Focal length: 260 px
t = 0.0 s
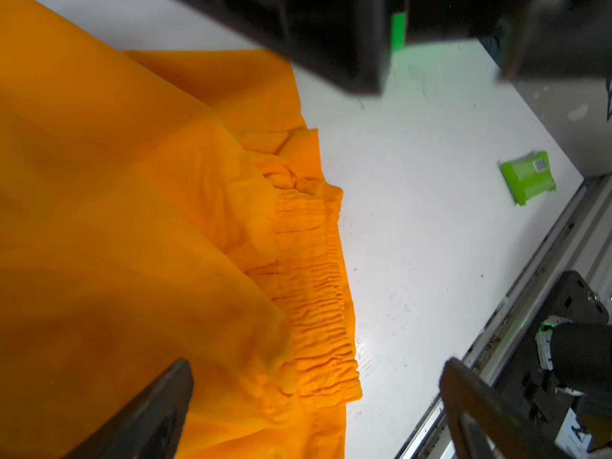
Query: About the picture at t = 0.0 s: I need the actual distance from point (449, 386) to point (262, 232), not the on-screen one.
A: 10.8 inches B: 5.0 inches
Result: B
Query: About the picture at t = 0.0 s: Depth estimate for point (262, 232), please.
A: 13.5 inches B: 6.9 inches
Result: B
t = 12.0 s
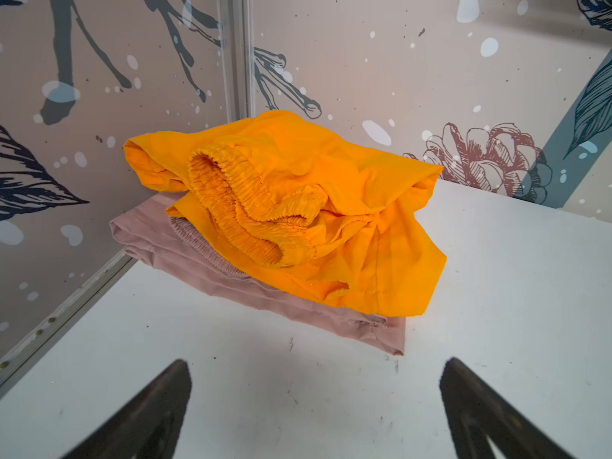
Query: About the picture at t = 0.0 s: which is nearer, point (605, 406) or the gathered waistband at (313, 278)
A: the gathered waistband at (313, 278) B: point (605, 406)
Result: A
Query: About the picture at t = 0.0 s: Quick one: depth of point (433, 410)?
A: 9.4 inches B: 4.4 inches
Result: A
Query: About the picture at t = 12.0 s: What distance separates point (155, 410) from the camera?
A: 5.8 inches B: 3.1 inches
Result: B
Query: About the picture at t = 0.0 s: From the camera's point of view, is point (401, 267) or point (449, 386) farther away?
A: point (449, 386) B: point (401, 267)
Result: B
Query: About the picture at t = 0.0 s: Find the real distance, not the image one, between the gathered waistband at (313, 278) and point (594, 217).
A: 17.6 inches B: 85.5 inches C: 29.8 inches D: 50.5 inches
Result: A
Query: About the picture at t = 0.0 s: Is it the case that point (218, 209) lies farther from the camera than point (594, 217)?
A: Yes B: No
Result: B
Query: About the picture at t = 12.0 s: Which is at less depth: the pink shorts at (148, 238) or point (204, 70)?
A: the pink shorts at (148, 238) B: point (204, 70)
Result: A
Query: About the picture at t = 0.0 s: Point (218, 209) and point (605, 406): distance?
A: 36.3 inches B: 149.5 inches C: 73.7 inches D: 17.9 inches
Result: D
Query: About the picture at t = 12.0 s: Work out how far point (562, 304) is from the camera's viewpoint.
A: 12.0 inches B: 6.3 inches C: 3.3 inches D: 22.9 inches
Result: A
